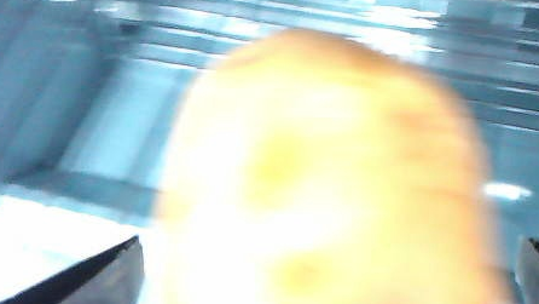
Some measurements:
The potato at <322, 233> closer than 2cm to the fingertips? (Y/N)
N
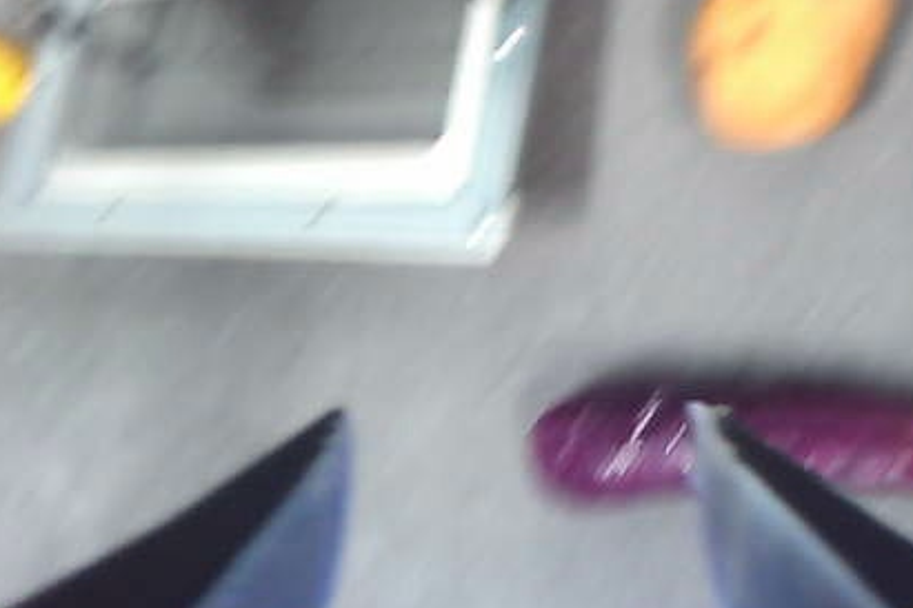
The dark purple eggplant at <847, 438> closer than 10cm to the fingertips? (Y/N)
N
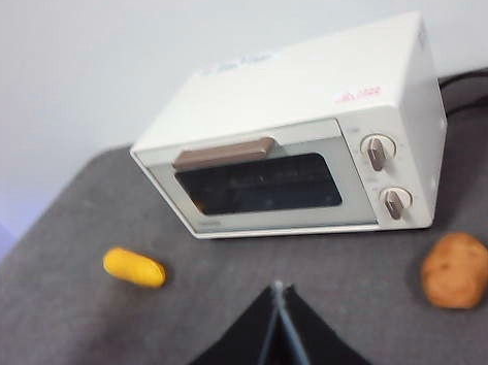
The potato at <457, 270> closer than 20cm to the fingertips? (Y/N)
N
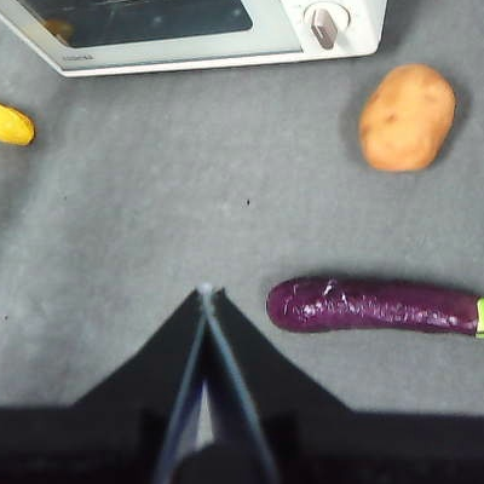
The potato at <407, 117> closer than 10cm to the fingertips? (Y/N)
N
